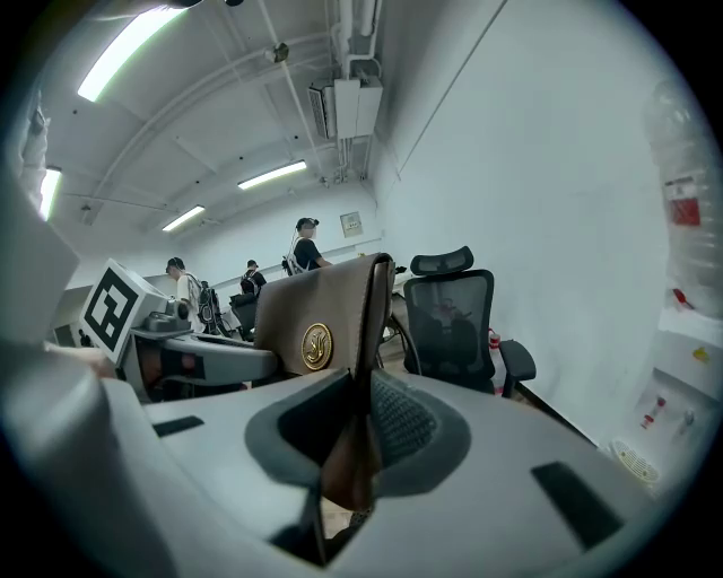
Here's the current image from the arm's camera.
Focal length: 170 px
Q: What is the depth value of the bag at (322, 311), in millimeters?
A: Looks like 134 mm.
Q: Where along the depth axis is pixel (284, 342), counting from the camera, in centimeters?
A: 14.4 cm.
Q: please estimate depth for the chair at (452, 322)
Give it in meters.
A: 0.828 m from the camera.
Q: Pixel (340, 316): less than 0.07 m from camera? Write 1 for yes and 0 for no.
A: 0
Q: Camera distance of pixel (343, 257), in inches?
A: 150.1 in.
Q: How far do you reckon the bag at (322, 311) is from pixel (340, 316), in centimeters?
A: approx 1.9 cm
